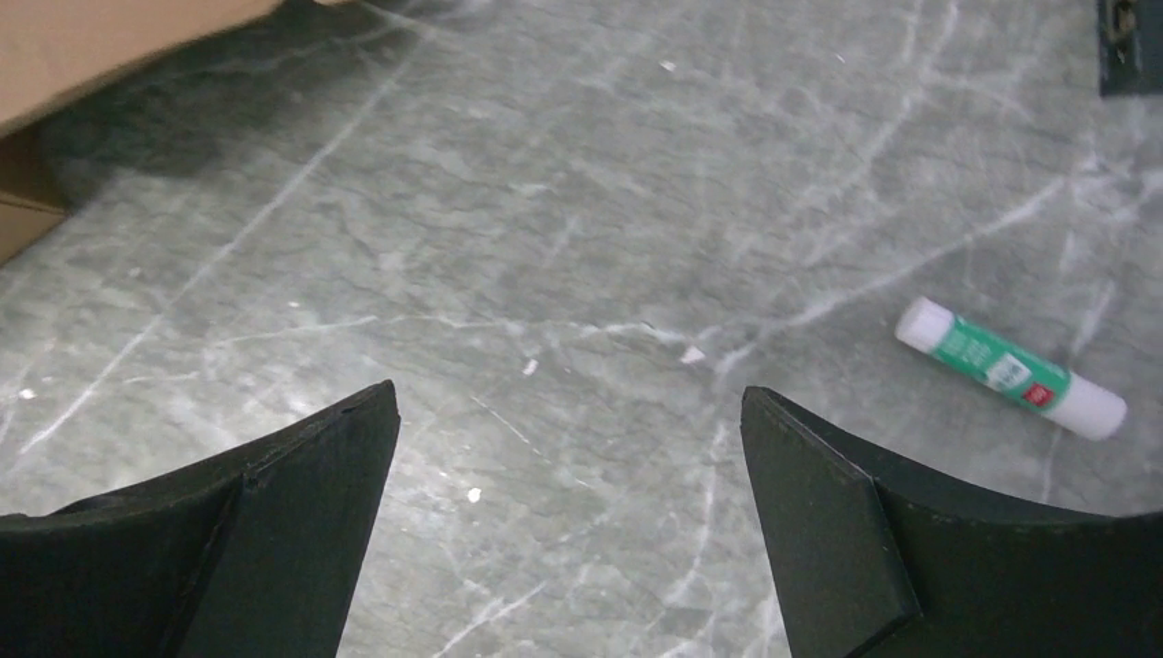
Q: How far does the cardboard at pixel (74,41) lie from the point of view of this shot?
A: 0.275 m.
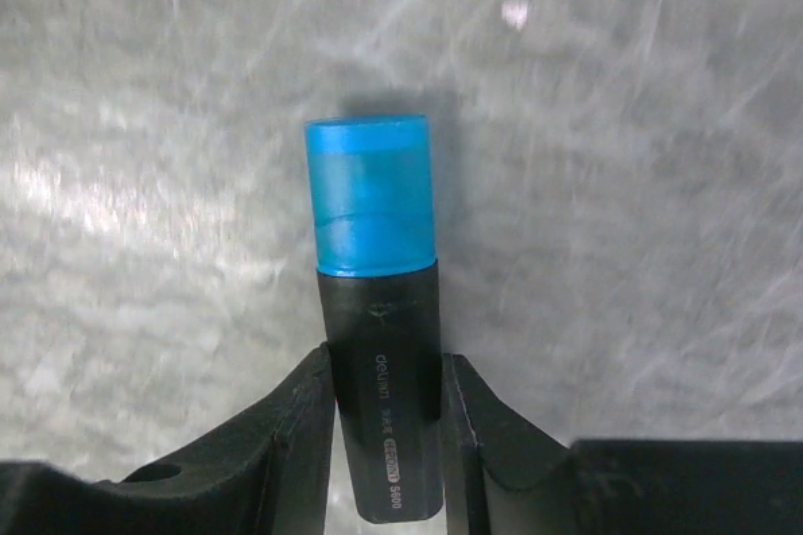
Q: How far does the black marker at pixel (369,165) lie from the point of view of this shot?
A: 0.118 m.
